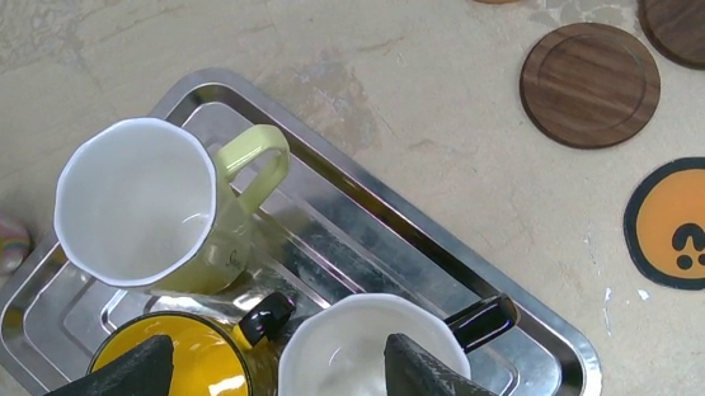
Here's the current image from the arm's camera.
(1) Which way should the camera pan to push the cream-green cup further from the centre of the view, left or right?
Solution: Right.
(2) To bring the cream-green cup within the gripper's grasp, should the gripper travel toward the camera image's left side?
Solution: Yes.
